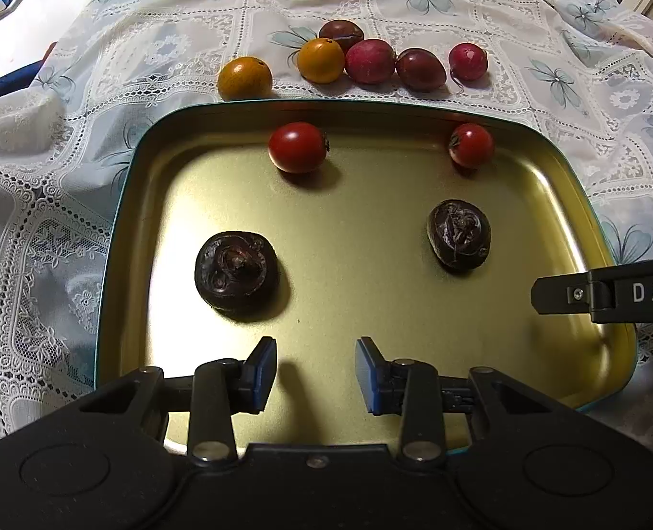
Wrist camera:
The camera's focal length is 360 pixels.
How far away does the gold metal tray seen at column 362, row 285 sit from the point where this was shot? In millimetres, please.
Depth: 206 millimetres.
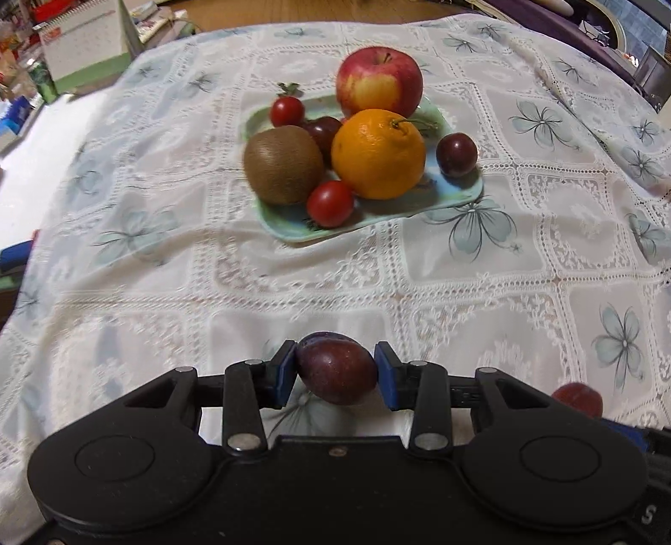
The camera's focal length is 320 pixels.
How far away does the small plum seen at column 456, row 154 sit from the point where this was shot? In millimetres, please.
Depth: 233 millimetres.
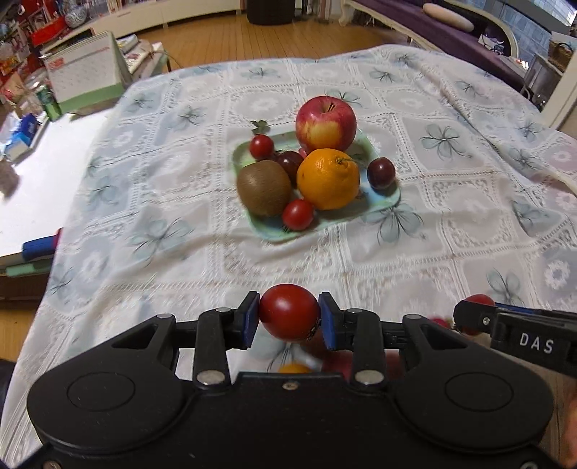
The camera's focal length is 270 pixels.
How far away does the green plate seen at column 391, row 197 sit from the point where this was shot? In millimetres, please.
Depth: 318 millimetres.
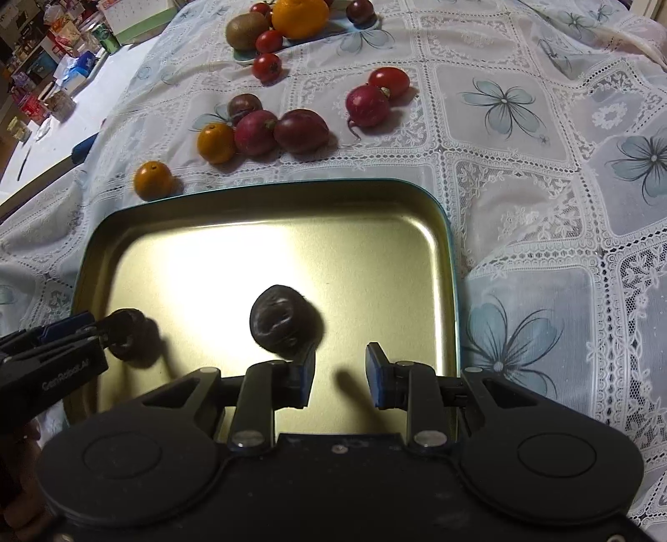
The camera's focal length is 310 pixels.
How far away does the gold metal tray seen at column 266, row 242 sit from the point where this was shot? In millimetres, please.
Depth: 227 millimetres.
